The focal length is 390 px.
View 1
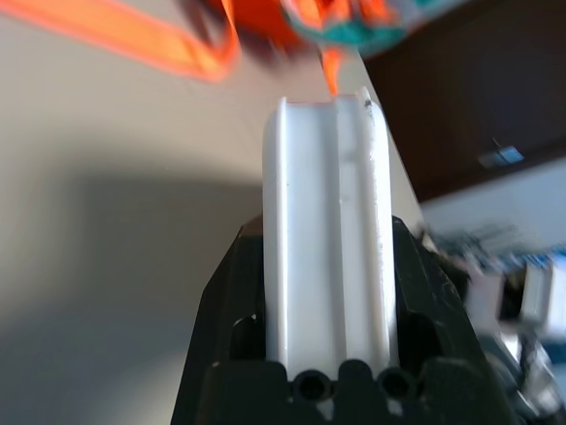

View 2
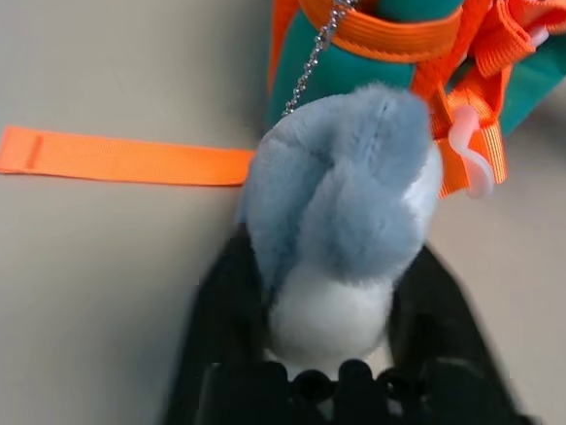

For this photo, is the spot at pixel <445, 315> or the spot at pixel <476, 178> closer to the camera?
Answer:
spot at pixel <445, 315>
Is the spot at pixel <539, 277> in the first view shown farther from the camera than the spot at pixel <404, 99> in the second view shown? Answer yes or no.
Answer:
yes
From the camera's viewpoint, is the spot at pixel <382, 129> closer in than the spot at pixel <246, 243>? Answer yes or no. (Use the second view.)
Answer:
yes
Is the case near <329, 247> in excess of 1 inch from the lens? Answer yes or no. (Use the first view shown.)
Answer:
yes
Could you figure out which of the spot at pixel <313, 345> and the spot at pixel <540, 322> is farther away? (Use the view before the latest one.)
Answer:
spot at pixel <540, 322>
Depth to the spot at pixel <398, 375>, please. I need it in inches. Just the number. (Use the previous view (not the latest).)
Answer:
2.5
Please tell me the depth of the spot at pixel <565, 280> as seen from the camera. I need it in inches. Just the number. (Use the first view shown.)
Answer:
9.7
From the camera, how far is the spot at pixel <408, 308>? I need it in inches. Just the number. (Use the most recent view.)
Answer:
3.3
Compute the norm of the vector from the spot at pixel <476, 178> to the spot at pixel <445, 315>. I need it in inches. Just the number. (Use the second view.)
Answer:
3.4
